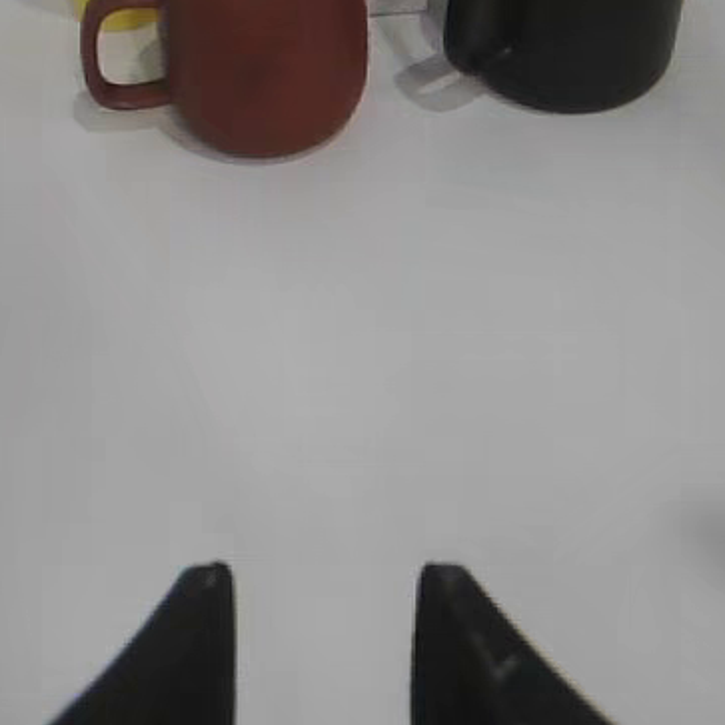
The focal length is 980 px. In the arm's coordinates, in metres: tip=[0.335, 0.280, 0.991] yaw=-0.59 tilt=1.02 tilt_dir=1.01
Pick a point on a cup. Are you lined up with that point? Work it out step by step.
Cup: at (260, 4)
Spot straight below the gripper: below the image
Error right in the image ≈ -0.022 m
Error up in the image ≈ 0.280 m
Image right, in the arm's axes = (cos(yaw), sin(yaw)) = (cos(-0.59), sin(-0.59)) = (0.831, -0.556)
Image up, in the arm's axes = (-sin(yaw), cos(yaw)) = (0.556, 0.831)
Move = error right × image right + error up × image up = -0.022 × (0.831, -0.556) + 0.280 × (0.556, 0.831) = (0.137, 0.245) m
Goal = tip + move = (0.335, 0.280) + (0.137, 0.245) = (0.472, 0.525) m
Distance to move = √(0.137² + 0.245²) = 0.281 m
Lined up (within 0.02 m)? 0.281 ≥ 0.02, so no
